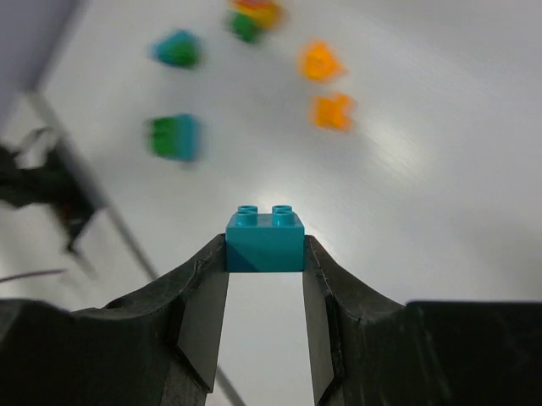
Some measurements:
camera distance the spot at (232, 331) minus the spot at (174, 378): 0.327 m.
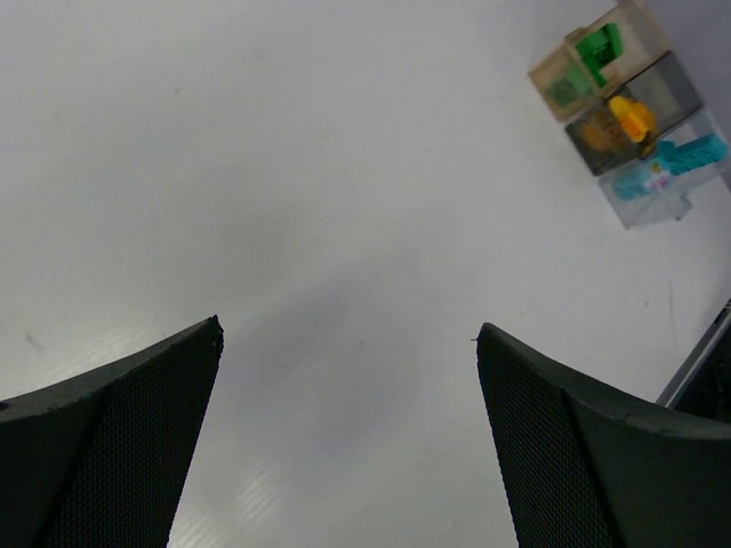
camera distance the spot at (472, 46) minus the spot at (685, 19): -0.099 m.
